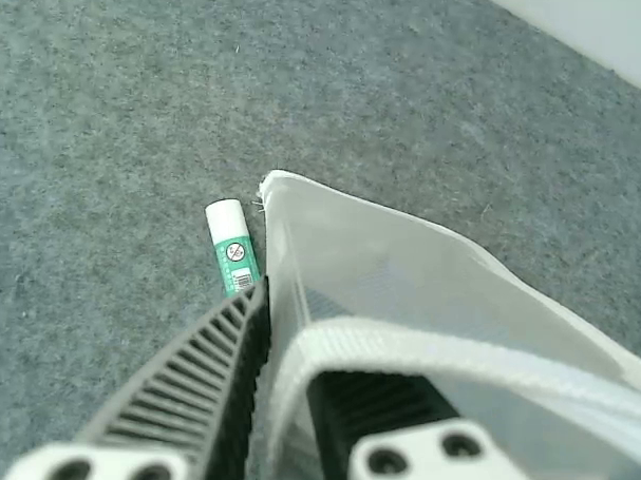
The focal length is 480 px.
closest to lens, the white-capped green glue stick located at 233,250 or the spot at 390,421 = The spot at 390,421.
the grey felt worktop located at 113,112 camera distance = 30.5 cm.
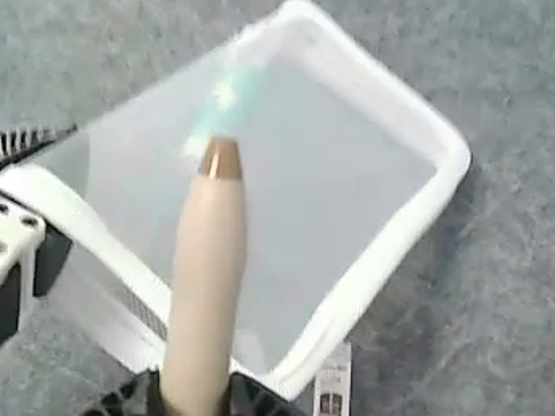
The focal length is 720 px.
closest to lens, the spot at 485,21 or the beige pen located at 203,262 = The beige pen located at 203,262.
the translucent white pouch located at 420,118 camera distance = 43.6 cm.
